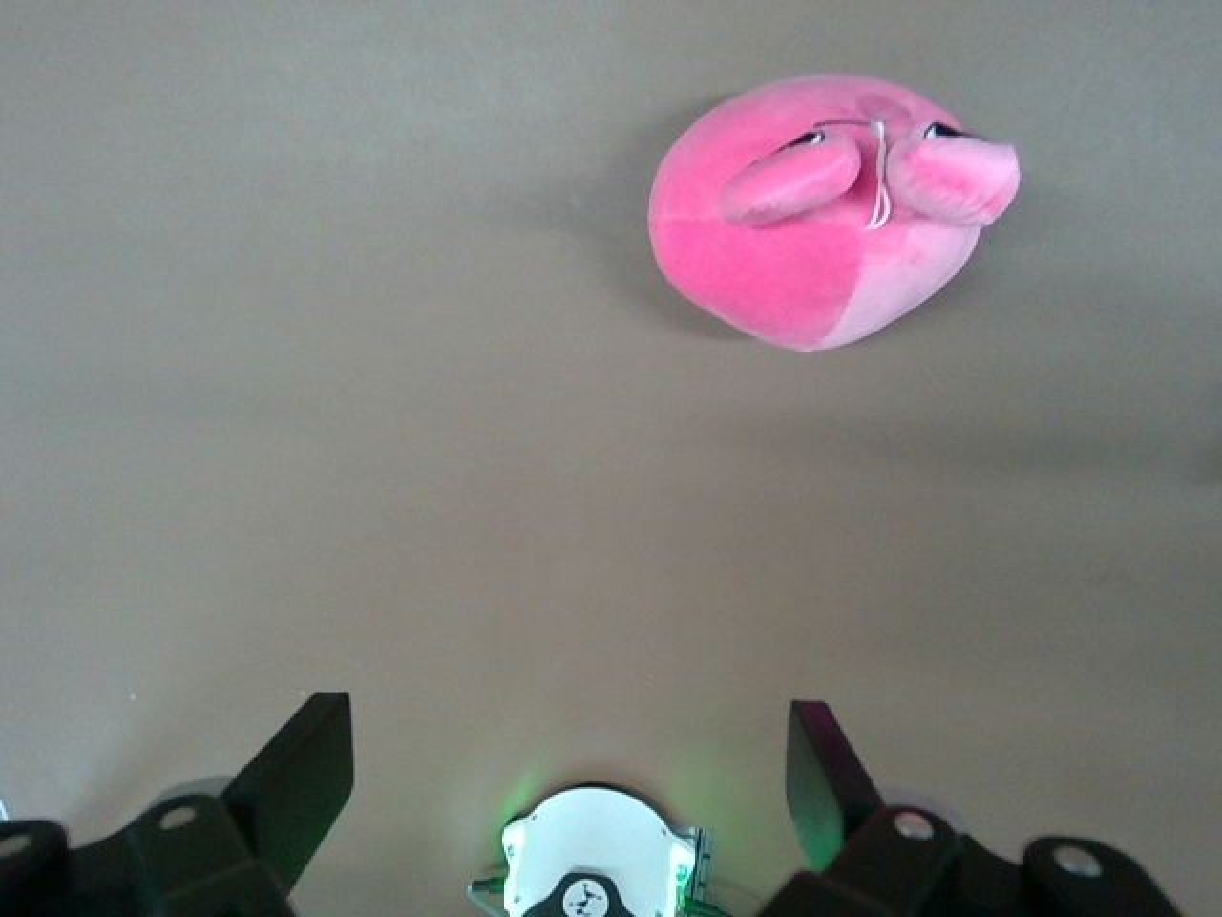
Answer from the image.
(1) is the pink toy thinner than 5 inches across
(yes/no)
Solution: No.
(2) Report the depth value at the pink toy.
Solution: 13.9 inches.
